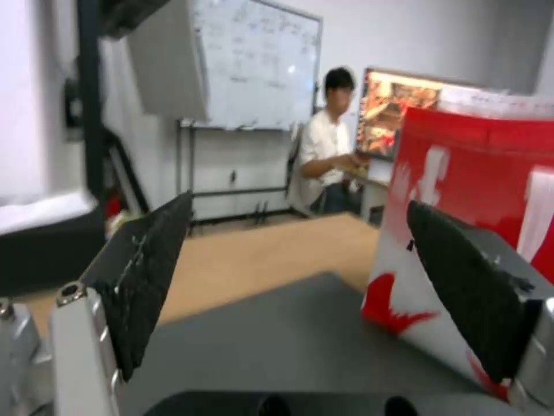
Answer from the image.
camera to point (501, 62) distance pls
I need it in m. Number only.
4.727

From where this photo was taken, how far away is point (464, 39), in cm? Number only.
439.4

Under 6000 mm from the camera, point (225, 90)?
Yes.

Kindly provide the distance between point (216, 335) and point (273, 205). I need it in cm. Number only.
306.6

